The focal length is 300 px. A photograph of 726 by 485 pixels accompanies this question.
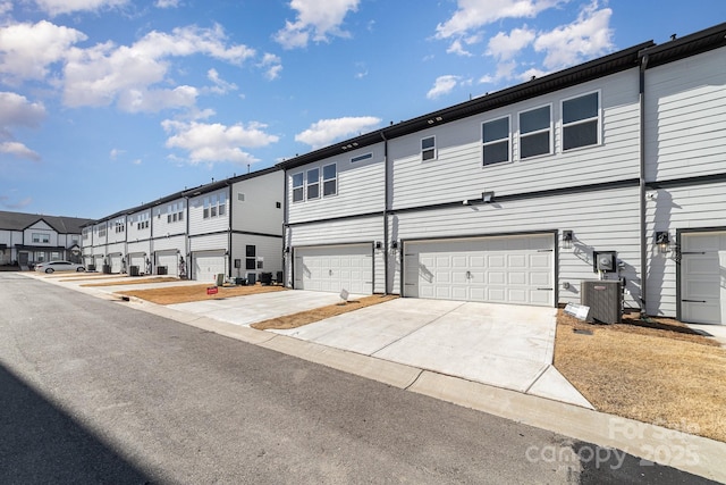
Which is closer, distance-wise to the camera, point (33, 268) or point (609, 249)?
point (609, 249)

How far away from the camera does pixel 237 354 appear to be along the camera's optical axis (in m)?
6.05

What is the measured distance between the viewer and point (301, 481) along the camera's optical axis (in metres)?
2.62

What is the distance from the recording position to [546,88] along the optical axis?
32.6ft

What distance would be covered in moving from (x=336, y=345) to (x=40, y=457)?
4.46m

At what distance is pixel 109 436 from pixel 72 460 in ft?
1.26

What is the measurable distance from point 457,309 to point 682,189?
6.73 metres

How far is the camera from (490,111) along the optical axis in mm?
11133

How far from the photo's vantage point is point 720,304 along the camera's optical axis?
770 centimetres

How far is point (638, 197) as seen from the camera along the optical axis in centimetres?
859

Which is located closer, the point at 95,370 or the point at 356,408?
the point at 356,408

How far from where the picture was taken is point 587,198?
9.35 metres

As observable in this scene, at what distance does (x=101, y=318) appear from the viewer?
9.42 metres

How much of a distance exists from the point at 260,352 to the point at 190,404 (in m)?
2.29

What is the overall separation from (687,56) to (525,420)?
10.7m

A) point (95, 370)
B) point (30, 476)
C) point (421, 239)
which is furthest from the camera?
point (421, 239)

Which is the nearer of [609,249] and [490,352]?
[490,352]

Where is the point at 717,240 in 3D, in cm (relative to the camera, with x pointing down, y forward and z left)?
(-6, 778, -905)

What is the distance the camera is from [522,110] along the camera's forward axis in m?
10.5

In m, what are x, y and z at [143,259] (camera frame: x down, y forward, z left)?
(1.73, 30.92, 22.28)

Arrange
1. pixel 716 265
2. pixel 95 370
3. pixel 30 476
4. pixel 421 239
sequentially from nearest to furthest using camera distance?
pixel 30 476, pixel 95 370, pixel 716 265, pixel 421 239

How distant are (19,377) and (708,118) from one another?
15464mm

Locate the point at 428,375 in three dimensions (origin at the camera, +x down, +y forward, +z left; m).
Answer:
(2.18, 5.01, -1.07)
